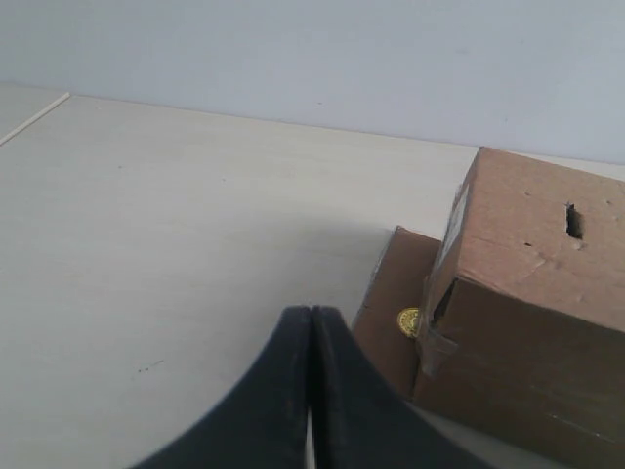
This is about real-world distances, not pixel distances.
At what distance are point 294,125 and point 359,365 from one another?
2.015ft

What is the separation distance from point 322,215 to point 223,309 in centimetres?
16.4

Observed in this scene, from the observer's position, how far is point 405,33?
0.606m

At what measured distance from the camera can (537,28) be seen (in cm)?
58.9

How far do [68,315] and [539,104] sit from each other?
60.4 centimetres

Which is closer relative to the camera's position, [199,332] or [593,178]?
[199,332]

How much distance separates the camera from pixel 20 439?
10.98 inches

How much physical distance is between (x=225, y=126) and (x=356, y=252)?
0.301 m

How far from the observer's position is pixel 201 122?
66.0 cm

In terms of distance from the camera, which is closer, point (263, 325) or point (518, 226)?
point (518, 226)

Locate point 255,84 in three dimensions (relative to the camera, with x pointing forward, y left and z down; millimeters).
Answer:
(663, 76, -177)

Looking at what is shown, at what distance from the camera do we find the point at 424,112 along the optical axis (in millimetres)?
667

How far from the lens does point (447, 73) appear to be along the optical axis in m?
0.632

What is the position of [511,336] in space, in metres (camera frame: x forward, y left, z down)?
(0.268, -0.111, 0.068)

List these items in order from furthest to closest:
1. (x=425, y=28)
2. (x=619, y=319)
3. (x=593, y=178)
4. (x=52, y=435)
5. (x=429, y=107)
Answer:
1. (x=429, y=107)
2. (x=425, y=28)
3. (x=593, y=178)
4. (x=52, y=435)
5. (x=619, y=319)

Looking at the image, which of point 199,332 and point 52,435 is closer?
point 52,435

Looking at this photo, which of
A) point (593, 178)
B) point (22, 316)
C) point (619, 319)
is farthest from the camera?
point (593, 178)

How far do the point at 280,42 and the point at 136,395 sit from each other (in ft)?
1.536

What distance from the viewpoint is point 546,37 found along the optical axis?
1.951ft

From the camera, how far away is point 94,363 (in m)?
0.326

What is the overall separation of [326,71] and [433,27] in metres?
0.143

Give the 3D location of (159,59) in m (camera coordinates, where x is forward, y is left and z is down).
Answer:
(0.654, 0.204, -0.208)

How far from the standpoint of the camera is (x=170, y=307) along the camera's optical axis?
37.4cm
